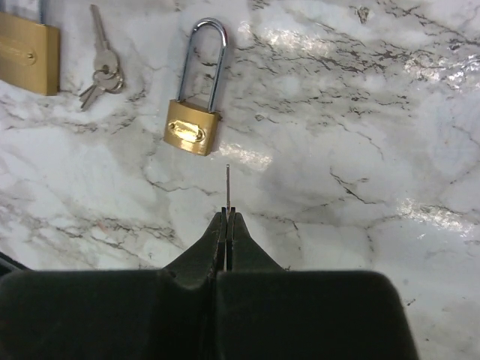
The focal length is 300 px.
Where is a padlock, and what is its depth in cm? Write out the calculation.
Location: (190, 125)
Opposite edges: (184, 149), (218, 21)
Size in pixels = √((218 − 184)² + (149 − 21)²) = 132 px
Actual size ≈ 7.3 cm
Distance = focal length × actual size / size in pixels = 300 × 7.3 / 132 = 16.6 cm
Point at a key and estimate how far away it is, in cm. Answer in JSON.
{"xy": [106, 61], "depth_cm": 18.9}
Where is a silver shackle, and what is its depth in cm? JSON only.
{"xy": [208, 22], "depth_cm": 16.0}
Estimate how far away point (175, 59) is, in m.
0.175
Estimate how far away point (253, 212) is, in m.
0.187
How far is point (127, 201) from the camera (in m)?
0.221
